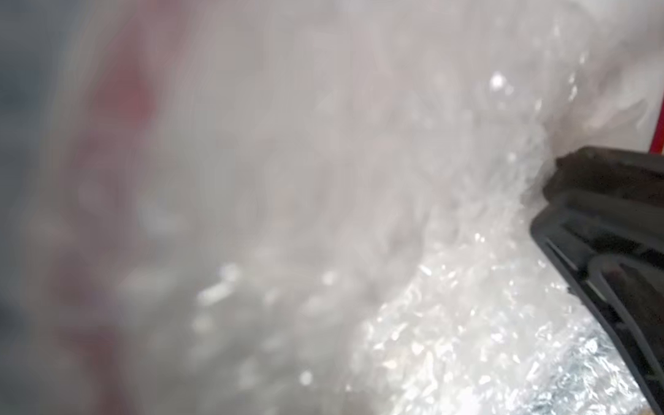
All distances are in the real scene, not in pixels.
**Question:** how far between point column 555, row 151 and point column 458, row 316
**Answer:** 41 millimetres

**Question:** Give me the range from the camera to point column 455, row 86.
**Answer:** 65 millimetres

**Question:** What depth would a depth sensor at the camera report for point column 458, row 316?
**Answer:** 88 millimetres

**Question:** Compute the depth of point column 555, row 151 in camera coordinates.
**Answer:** 86 millimetres

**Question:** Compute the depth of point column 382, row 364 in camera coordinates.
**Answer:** 81 millimetres

